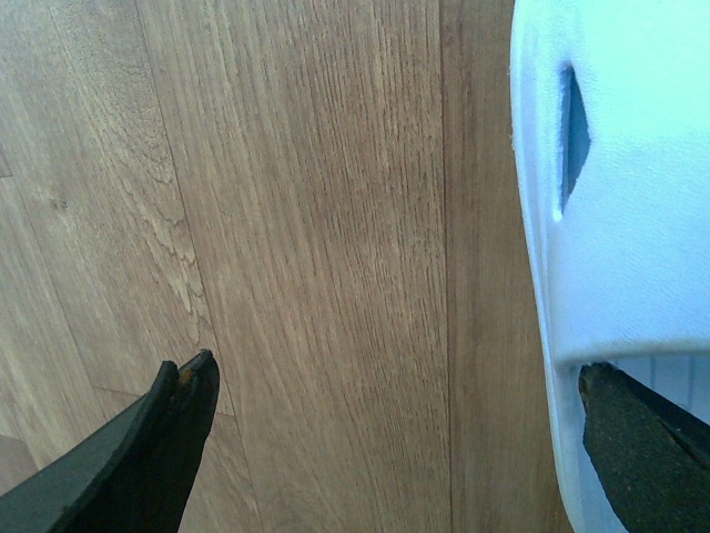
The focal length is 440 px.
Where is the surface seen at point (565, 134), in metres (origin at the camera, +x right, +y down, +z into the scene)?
(0.044, -0.029, 0.093)

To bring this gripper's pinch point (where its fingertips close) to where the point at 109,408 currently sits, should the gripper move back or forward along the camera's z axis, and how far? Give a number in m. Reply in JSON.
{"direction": "forward", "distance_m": 0.185}

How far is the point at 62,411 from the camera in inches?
12.44

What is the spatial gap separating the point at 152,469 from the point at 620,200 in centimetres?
9.1

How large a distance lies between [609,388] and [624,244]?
29 millimetres

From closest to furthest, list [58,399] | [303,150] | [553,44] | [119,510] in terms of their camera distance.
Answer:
1. [119,510]
2. [553,44]
3. [303,150]
4. [58,399]

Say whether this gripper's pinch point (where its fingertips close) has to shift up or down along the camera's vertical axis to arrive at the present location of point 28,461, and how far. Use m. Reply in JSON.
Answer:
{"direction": "down", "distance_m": 0.138}

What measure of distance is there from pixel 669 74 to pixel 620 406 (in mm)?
58

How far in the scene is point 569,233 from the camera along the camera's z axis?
8.7cm

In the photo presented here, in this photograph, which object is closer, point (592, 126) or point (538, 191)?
point (592, 126)

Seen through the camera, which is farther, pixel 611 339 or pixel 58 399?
pixel 58 399

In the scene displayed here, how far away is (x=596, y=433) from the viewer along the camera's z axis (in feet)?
0.294

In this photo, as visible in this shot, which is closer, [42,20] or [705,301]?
[705,301]

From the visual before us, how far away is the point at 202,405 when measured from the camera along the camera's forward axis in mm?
89

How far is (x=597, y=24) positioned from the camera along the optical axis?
8.1 cm

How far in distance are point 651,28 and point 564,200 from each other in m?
0.033

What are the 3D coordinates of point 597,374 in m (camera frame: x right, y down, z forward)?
(0.050, 0.021, 0.090)

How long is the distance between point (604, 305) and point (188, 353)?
0.206 m

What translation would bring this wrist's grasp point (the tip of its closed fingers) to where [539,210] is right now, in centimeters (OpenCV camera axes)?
(3.5, -3.6, 0.2)

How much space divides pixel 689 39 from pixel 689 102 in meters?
0.011

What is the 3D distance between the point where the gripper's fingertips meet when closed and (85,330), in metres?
0.234

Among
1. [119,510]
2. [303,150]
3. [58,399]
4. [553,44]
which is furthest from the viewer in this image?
[58,399]

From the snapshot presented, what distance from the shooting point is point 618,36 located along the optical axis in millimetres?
78

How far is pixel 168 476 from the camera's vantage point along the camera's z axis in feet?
0.253

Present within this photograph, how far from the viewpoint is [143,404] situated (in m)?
0.077

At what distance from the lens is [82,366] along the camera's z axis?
11.04 inches

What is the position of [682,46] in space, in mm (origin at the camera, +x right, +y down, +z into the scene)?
(53, -36, 71)
